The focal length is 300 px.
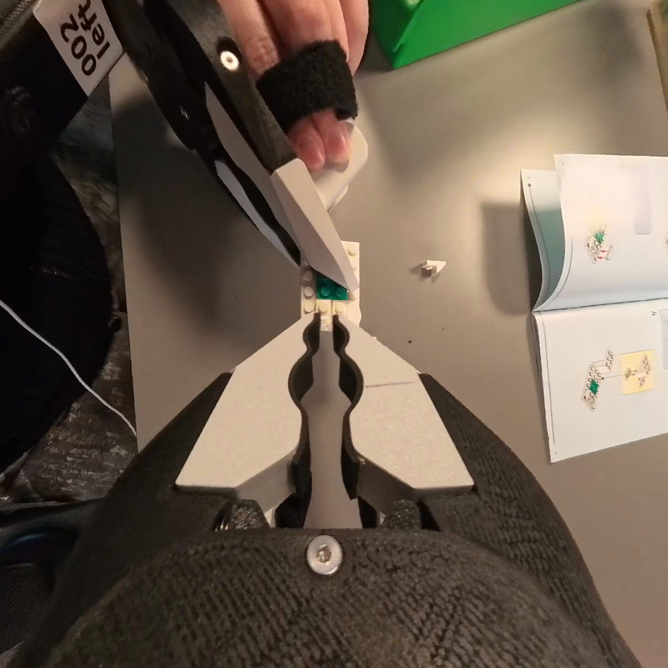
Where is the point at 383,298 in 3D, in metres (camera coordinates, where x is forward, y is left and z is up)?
(0.227, -0.036, 0.026)

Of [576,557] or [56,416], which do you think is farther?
[56,416]

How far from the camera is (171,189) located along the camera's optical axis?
19.3cm

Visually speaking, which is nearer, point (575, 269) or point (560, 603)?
point (560, 603)

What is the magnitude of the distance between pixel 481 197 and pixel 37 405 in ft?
1.373

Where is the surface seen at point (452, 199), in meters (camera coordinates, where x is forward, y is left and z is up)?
(0.248, -0.094, 0.106)

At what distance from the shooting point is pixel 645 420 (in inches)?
11.29

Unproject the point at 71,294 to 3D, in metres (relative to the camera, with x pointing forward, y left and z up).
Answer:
(0.259, 0.228, 0.034)

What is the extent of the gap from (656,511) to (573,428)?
0.128 metres

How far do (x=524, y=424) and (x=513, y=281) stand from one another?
119 mm

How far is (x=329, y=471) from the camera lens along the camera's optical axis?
0.682ft

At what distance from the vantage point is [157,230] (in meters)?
0.189

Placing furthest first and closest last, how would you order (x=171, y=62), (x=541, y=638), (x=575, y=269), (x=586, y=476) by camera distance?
1. (x=586, y=476)
2. (x=575, y=269)
3. (x=171, y=62)
4. (x=541, y=638)

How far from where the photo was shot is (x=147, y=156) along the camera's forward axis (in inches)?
7.51

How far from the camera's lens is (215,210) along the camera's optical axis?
20.0cm

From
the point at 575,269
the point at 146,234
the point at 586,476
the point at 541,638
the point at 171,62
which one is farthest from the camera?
the point at 586,476

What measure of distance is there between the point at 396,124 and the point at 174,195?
0.561 feet

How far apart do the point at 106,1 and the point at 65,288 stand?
0.205 m

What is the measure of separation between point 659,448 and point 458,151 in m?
0.330

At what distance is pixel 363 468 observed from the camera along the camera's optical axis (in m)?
0.069

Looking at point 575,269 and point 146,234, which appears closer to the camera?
point 146,234

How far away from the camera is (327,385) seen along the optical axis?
212 mm

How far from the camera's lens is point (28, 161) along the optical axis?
136 millimetres
